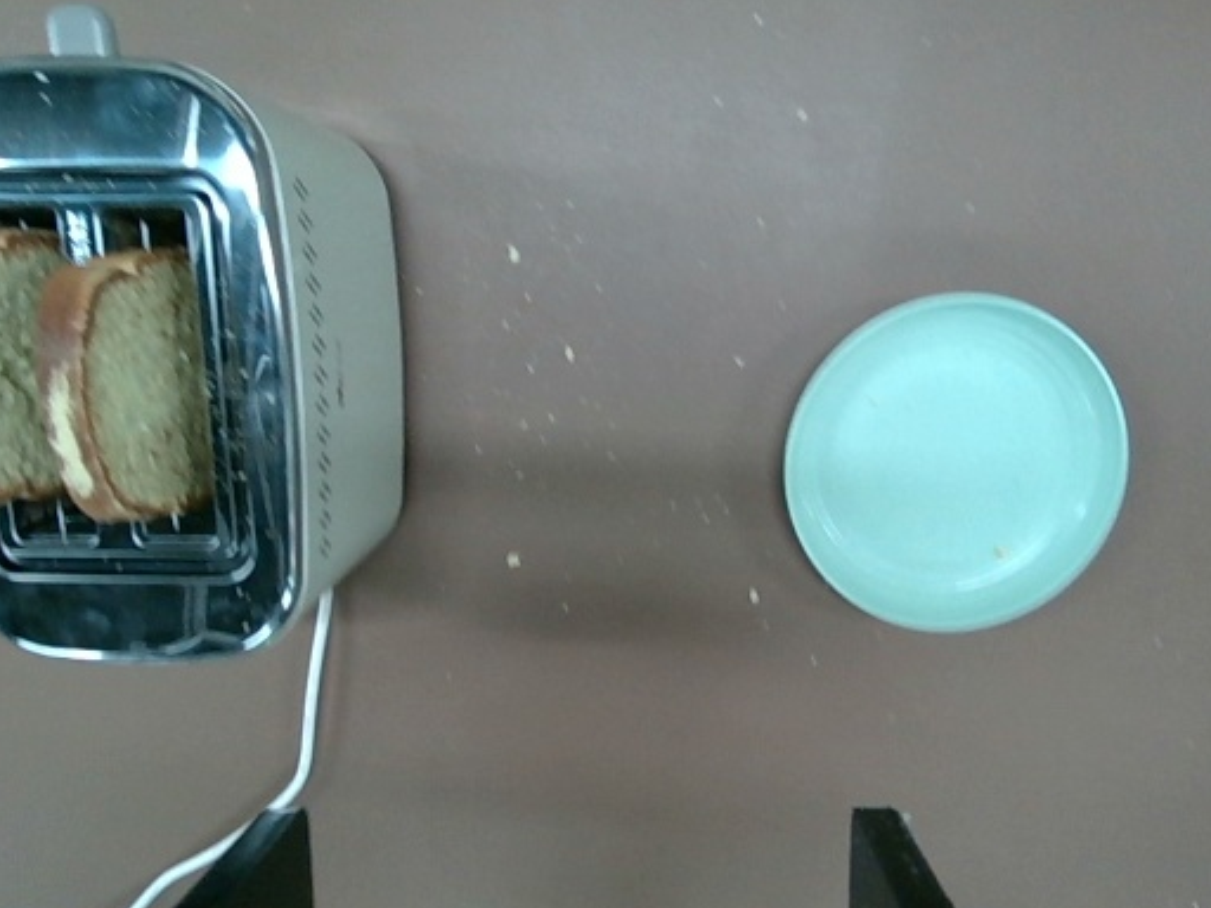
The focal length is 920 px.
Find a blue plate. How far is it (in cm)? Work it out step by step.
Location: (956, 445)
Endpoints: (786, 462), (1127, 462)
Apparent size = 1127 - 786 = 341 px
Real size ≈ 19.7 cm
Distance from the camera = focal length * real size / apparent size = 920 * 19.7 / 341 = 53.1 cm
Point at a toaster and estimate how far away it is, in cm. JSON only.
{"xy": [105, 150], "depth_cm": 34.7}
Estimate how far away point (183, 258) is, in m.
0.375
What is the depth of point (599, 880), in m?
0.618
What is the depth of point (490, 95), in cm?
51.1
